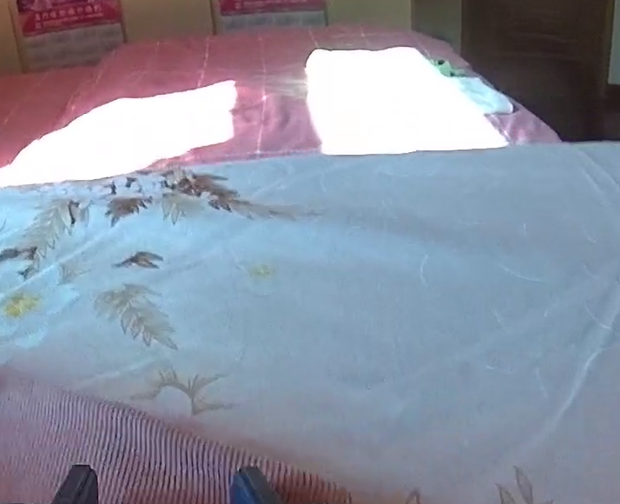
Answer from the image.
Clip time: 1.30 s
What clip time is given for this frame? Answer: The clip time given is 1.30 s.
Does the camera see pixel [310, 308] from a shorter distance than pixel [464, 399]? Answer yes or no. Answer: no
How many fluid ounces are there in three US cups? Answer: Three US cups hold 24 US fluid ounces.
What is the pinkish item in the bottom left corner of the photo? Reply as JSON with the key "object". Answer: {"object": "ribbed fabric"}
Report the depth value at the floral sheet at pixel [514, 333]. Answer: It's about 10.1 inches away.
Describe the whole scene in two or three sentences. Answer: A pale cloth printed with leaves and small yellow flowers is spread across the foreground, with a pink cover beyond it. Two very bright patches of light fall on the pink cover. Behind it, the lower parts of two red and white printed sheets hang on the wall, and there is a dark brown area at the upper right.
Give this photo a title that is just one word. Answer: Sunlit
